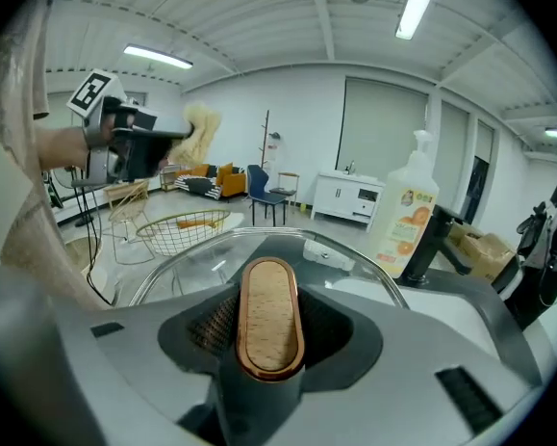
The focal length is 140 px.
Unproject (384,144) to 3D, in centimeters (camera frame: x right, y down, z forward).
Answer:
(191.2, -138.1, 207.8)

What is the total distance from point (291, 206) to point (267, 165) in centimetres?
94.5

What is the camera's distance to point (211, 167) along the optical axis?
329.6 cm

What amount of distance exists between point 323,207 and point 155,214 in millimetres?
2990

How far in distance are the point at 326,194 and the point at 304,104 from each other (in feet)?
5.661

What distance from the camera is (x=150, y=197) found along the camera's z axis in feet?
9.235

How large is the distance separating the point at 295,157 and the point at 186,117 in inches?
106.88

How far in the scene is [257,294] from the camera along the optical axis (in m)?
0.098

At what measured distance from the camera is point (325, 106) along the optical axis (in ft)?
6.841

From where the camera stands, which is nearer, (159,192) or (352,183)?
(352,183)

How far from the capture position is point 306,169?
2607 mm

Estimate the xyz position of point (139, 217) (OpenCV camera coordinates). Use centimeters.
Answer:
(-245.1, -7.0, 194.4)

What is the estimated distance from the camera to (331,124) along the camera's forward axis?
218.6 centimetres

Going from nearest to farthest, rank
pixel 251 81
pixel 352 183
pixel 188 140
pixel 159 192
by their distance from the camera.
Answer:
pixel 188 140 → pixel 352 183 → pixel 251 81 → pixel 159 192

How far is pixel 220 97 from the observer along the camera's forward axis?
2573 millimetres

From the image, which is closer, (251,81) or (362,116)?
(362,116)

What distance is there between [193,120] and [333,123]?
279.1cm

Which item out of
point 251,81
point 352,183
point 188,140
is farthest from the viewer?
point 251,81

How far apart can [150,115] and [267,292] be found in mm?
231

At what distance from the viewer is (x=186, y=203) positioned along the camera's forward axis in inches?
105.30

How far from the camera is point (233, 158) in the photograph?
3.038m

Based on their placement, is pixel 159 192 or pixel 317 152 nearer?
pixel 317 152

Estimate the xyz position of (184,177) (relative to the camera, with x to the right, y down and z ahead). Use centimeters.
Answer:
(-245.5, -116.4, 326.2)
